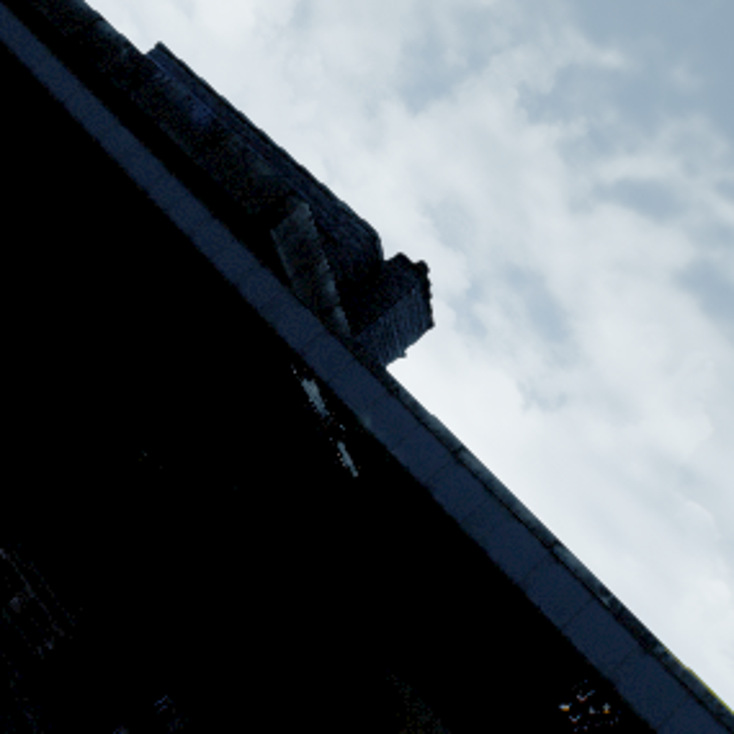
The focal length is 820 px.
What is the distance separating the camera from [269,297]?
8.41 m

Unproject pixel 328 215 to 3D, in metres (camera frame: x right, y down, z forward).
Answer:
(-0.73, -2.75, 14.39)

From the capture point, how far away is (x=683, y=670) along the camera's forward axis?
11.6 meters

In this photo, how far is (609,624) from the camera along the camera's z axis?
687 cm

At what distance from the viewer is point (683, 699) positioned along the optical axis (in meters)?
6.62

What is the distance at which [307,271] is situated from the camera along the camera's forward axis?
38.2ft

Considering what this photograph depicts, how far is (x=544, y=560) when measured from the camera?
7109 mm

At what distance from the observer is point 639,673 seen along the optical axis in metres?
6.71

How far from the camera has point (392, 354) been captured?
1648 cm

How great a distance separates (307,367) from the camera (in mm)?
8059

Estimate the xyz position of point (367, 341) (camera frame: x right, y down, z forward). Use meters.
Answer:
(-0.06, -0.55, 15.22)
